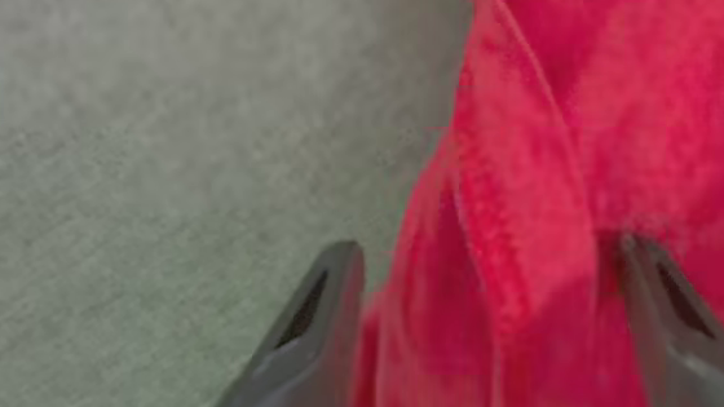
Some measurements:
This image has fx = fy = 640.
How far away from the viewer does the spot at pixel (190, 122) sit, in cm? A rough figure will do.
Estimated at 14 cm.
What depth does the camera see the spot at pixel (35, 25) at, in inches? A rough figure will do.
6 in.
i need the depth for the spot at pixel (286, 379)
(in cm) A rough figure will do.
8 cm.
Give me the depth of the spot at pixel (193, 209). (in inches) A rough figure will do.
Roughly 6 in.
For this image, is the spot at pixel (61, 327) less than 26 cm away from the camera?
yes
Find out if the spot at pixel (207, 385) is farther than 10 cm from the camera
yes
